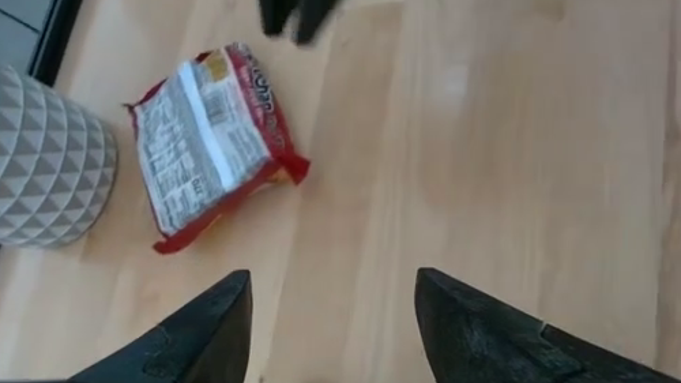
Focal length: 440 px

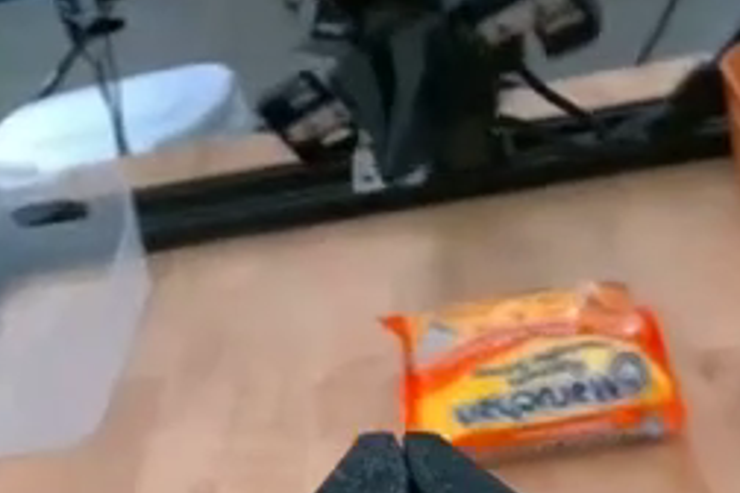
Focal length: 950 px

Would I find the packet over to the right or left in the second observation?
right
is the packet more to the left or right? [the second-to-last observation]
left
